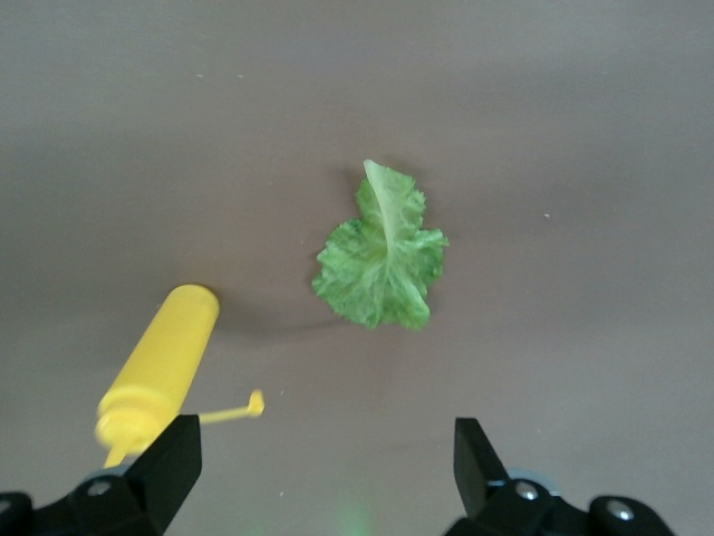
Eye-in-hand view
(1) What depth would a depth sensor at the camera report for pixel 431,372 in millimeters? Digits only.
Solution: 461
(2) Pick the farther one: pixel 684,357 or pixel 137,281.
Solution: pixel 684,357
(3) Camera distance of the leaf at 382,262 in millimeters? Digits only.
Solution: 373
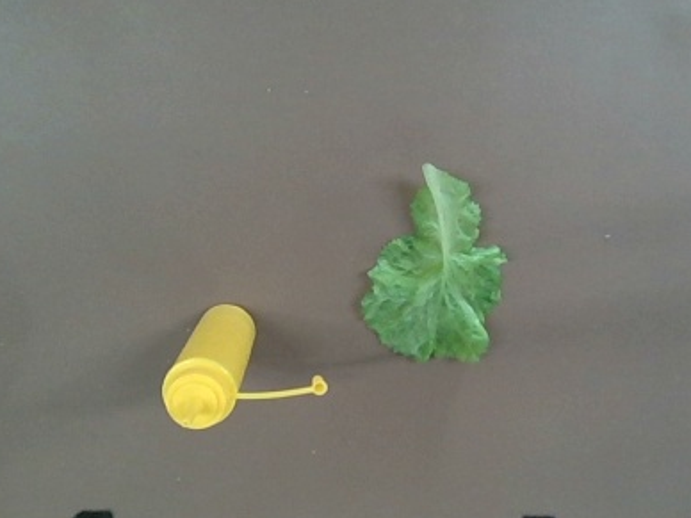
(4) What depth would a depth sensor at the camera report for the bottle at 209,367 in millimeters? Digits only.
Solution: 438
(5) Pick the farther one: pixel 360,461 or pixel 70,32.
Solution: pixel 360,461
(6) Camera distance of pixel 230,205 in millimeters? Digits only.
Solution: 558
